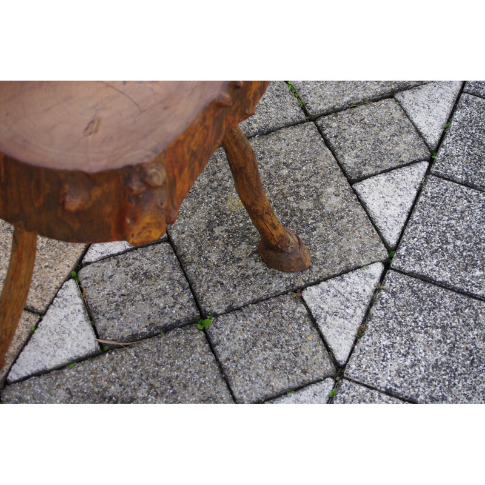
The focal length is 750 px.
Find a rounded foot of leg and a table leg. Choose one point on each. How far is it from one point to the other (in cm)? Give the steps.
Rounded foot of leg: pixel (286, 255), depth ≈ 112.1 cm
Table leg: pixel (261, 210), depth ≈ 107.5 cm
Difference in the image plane ≈ 7.7 cm
Depth difference = 112.1 - 107.5 = 4.6 cm
Distance = √(difference in the image plane² + depth difference²) = √(7.7² + 4.6²) = 9.0 cm
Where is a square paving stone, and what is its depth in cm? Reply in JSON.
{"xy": [297, 208], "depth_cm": 120.2}
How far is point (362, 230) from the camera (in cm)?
118.2
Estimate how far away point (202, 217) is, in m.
1.192
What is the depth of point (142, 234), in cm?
80.3
